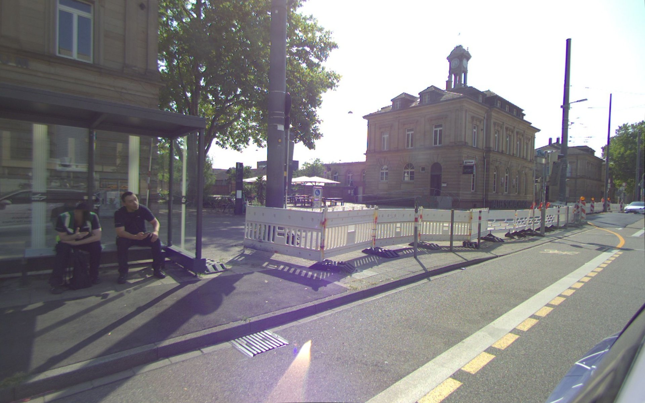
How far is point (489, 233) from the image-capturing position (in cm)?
1231

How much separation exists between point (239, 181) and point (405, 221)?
11.2 metres

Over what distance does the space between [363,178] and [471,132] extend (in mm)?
18536

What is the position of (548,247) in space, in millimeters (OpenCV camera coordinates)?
(7194, 1482, 10406)

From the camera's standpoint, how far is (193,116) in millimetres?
5132

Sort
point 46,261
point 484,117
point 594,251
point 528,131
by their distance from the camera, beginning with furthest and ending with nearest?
point 528,131, point 484,117, point 594,251, point 46,261

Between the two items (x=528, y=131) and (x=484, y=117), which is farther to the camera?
(x=528, y=131)

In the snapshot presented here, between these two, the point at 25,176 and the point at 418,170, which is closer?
the point at 25,176

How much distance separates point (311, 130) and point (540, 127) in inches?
1440

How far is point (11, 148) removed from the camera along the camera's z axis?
10.8 metres

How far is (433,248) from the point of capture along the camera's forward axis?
904 centimetres

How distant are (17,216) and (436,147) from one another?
105 feet

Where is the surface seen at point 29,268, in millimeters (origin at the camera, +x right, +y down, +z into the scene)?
(-4113, 972, 4756)

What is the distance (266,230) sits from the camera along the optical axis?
23.7ft

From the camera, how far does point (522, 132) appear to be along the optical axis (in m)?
40.1

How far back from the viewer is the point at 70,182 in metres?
11.8

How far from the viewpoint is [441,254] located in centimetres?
811

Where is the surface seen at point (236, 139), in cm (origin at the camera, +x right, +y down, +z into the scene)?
(-837, -572, 3425)

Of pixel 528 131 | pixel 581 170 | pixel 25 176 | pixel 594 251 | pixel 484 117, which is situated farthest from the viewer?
pixel 581 170

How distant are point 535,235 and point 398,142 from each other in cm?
2526

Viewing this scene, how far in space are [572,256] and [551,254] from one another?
0.47 m

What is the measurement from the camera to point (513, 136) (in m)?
38.5

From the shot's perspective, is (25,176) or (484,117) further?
(484,117)
